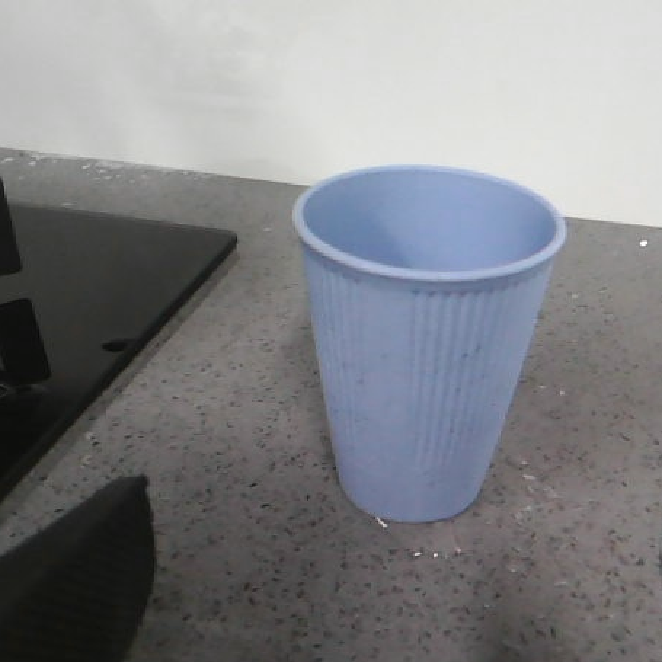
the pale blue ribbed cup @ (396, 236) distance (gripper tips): 6 inches
